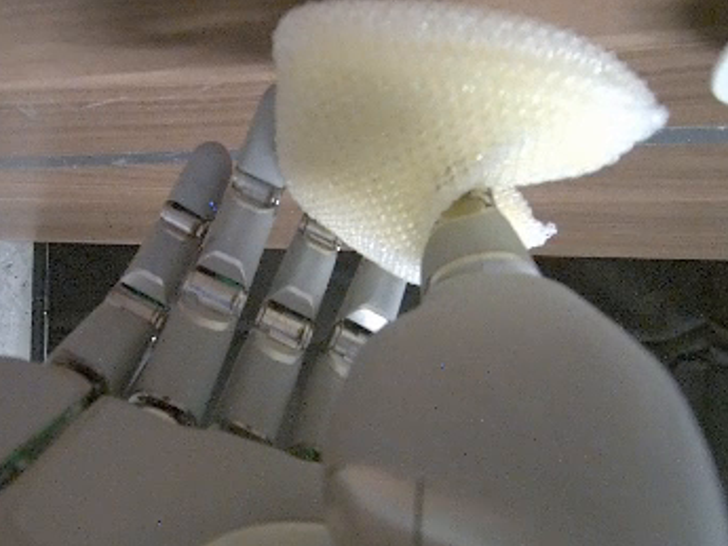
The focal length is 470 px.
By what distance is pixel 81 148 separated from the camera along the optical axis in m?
0.285

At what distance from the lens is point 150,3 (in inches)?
6.57

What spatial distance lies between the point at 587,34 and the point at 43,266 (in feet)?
2.216

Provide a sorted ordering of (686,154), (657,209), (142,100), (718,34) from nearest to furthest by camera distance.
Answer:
(718,34)
(142,100)
(686,154)
(657,209)

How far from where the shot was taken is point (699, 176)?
0.322m

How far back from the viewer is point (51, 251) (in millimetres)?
600

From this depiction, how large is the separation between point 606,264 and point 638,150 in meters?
0.256

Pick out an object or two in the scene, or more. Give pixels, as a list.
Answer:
- cloth [454, 125]

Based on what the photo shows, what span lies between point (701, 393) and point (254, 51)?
498mm

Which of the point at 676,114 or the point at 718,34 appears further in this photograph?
the point at 676,114

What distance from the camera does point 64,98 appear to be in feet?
0.743

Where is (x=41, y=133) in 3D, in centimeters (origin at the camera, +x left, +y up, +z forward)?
(19.8, 8.0, 26.4)

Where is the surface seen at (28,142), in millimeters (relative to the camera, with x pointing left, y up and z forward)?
(216, 79, 275)

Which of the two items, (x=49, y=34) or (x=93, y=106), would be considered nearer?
(x=49, y=34)

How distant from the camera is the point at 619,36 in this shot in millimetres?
196

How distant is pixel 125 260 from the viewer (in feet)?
1.926

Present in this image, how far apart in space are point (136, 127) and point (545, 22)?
0.204 meters

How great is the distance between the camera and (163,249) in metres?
0.113
